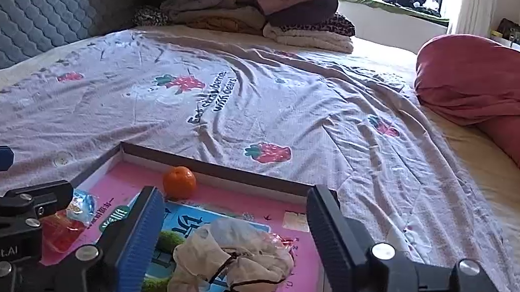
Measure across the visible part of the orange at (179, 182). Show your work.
True span ≈ 4.0 cm
Edges: (177, 167), (182, 199)
Apparent span = √((182 - 177)² + (199 - 167)²) = 32 px
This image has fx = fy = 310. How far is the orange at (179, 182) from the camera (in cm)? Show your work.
Depth = focal length × true span / apparent span = 310 × 4.0 / 32 = 38.8 cm
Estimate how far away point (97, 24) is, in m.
1.12
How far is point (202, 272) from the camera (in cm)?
19.6
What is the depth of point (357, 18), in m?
2.63
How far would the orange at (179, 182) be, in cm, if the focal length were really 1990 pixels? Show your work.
Depth = focal length × true span / apparent span = 1990 × 4.0 / 32 = 248.8 cm
